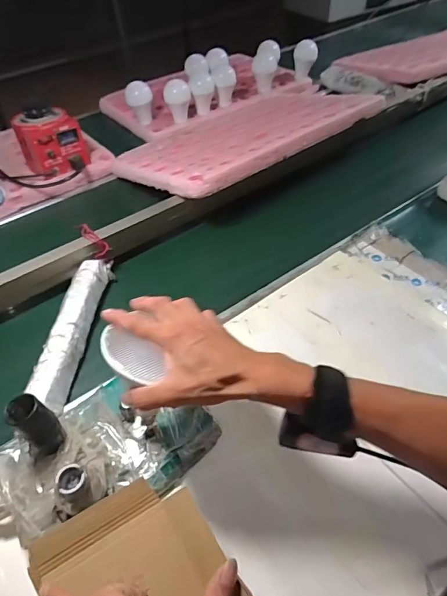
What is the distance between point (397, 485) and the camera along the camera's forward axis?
1.542ft

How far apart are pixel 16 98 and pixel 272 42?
1.820 m

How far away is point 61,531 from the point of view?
1.271 ft

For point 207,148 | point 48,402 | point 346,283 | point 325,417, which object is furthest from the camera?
point 207,148

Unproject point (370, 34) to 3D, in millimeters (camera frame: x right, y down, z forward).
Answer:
(570, -1019, 1622)

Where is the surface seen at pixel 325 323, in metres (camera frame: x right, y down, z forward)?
(0.152, 0.038, 0.623)

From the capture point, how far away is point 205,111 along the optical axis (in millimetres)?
1096

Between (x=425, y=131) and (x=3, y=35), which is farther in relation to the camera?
(x=3, y=35)

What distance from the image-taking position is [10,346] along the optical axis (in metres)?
0.713

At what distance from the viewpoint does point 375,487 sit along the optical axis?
480 millimetres

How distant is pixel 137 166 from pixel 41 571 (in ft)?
2.389

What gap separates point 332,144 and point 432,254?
0.354 meters

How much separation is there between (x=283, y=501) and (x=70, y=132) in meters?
0.844

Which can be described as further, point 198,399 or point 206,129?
point 206,129

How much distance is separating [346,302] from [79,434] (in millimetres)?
416

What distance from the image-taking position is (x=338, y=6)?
2298 millimetres

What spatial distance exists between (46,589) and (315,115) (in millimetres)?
903

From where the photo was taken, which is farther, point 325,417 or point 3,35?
point 3,35

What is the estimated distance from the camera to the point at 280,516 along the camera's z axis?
17.06 inches

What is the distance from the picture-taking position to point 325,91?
1.240 m

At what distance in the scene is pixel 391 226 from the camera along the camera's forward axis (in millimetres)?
767

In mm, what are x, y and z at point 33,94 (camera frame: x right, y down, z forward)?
(-1112, -1187, 2451)

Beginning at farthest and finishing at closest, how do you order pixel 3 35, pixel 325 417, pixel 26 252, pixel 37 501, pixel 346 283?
pixel 3 35 → pixel 26 252 → pixel 346 283 → pixel 37 501 → pixel 325 417
